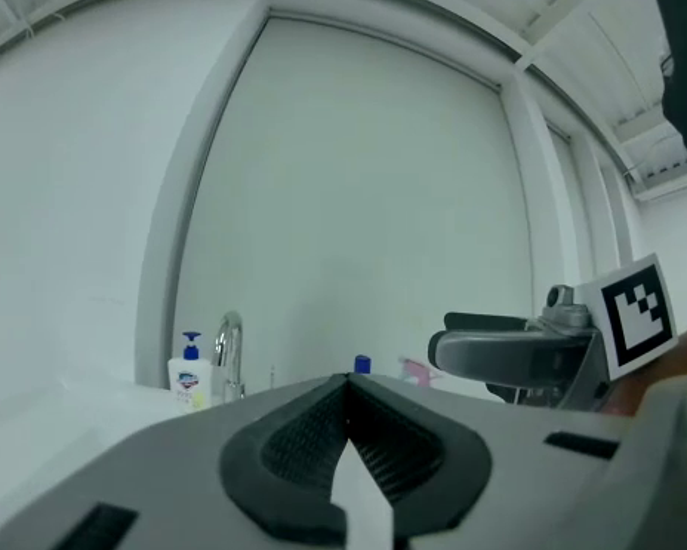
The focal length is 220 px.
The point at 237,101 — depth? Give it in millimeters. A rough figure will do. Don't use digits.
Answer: Six hundred forty-five millimetres
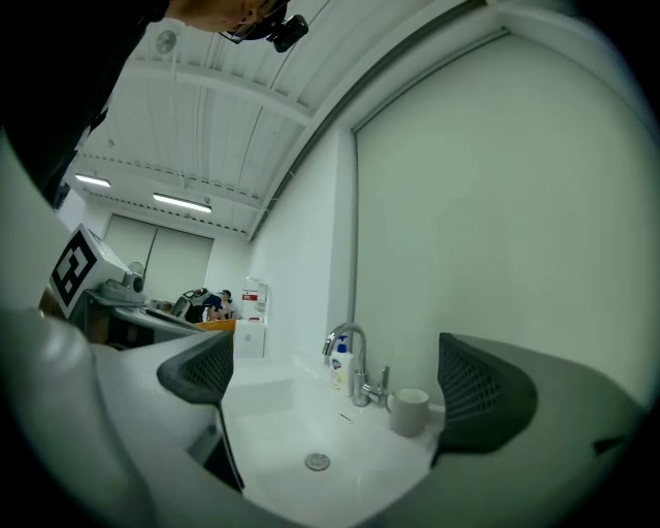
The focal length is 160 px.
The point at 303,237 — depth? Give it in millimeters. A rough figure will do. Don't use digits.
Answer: One thousand sixty-nine millimetres
